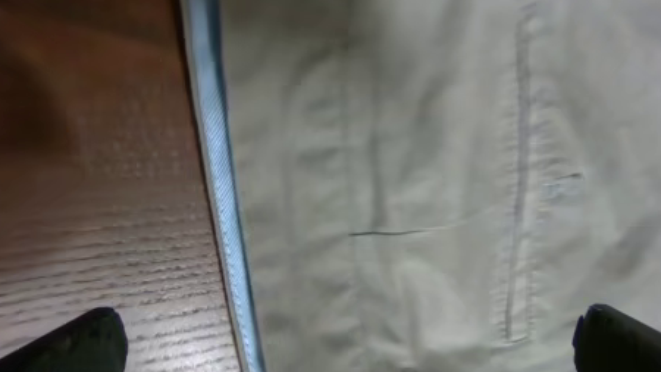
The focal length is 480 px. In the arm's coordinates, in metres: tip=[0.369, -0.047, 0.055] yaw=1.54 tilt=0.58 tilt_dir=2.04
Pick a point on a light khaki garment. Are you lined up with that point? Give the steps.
Light khaki garment: at (519, 65)
Spot straight below the gripper: (241, 231)
Offset right in the image: about 0.121 m
Offset up in the image: about 0.055 m
Image right, in the arm's axes = (cos(yaw), sin(yaw)) = (cos(1.54), sin(1.54)) = (0.031, 1.000)
Image up, in the arm's axes = (-sin(yaw), cos(yaw)) = (-1.000, 0.031)
Move = offset right * image right + offset up * image up = 0.121 * (0.031, 1.000) + 0.055 * (-1.000, 0.031) = (-0.051, 0.123) m
New position = tip + move = (0.369, -0.047) + (-0.051, 0.123) = (0.318, 0.076) m
Length of the move = sqrt((-0.051)^2 + 0.123^2) = 0.133 m
Lined up (within 0.02 m)? 0.133 >= 0.02, so no
